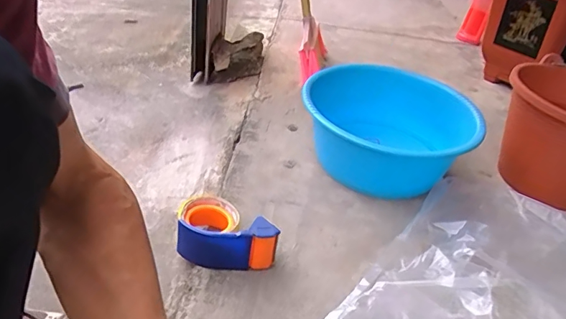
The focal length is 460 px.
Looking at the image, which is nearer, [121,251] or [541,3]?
[121,251]

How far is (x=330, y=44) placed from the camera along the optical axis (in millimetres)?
1461

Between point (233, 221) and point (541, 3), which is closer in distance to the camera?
point (233, 221)

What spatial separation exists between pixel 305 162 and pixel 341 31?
0.80 meters

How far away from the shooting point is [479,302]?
55.7cm

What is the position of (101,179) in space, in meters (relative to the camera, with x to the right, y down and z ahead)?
(-0.146, 0.016, 0.370)

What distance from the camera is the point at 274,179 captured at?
0.81 metres

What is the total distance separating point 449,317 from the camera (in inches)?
22.66

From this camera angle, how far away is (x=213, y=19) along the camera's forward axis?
1.12m

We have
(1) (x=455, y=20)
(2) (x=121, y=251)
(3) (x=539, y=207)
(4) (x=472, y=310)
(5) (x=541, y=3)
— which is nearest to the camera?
(2) (x=121, y=251)

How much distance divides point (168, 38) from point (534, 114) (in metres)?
1.01

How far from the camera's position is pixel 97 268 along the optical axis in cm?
35.0

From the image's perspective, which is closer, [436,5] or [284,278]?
[284,278]

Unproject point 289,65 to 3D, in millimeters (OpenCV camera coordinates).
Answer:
(18, -249, 1208)

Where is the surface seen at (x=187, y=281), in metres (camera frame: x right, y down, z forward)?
(-0.126, 0.162, 0.605)

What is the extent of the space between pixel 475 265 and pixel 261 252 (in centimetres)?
28.6

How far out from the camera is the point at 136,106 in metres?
1.00

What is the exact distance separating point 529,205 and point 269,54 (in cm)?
77.6

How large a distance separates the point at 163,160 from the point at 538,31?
93.5 centimetres

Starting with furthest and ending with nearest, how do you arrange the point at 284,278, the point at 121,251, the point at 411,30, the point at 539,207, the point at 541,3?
the point at 411,30
the point at 541,3
the point at 539,207
the point at 284,278
the point at 121,251

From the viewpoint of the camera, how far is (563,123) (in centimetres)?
72.0

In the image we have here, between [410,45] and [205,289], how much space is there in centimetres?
113.8

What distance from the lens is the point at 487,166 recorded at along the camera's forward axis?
2.963 ft
